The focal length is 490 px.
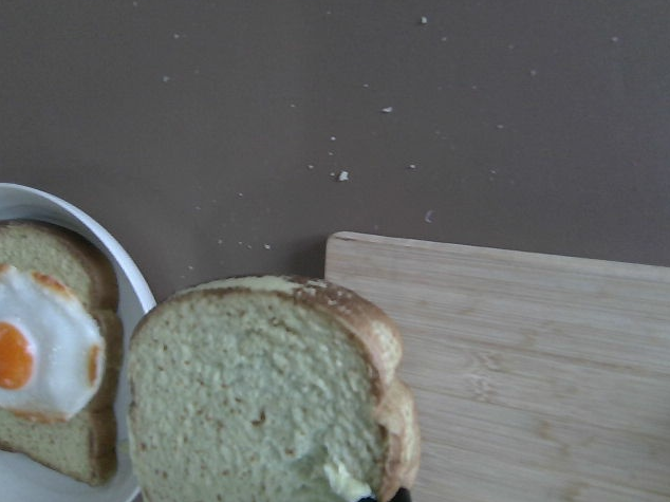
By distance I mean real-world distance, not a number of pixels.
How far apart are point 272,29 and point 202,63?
1.62 inches

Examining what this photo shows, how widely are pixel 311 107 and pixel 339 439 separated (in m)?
0.15

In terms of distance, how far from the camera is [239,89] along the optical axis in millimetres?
239

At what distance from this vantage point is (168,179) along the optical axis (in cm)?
26.0

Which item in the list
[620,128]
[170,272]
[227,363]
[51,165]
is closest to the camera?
[227,363]

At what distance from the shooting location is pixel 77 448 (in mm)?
279

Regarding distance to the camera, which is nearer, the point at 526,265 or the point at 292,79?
the point at 526,265

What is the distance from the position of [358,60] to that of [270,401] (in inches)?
6.08

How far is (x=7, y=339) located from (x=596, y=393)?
0.28m

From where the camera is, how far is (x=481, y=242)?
209mm

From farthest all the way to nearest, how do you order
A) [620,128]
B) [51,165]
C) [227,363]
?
1. [51,165]
2. [620,128]
3. [227,363]

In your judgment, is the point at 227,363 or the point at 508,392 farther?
the point at 508,392

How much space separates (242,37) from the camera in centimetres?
23.5

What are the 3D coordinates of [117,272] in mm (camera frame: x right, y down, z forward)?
(-121, 12, 272)

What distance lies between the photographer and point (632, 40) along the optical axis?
18.4 cm

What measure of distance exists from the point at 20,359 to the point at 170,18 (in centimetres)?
19.4

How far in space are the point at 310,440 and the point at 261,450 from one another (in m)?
0.01

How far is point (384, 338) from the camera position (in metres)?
0.13

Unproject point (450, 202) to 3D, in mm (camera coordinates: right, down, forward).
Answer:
(50, -21, 212)

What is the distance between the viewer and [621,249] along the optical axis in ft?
0.63

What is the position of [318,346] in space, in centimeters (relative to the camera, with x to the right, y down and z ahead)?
(-0.4, 2.5, 12.9)

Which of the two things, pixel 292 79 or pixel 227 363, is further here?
pixel 292 79

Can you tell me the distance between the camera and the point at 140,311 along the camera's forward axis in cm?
27.2
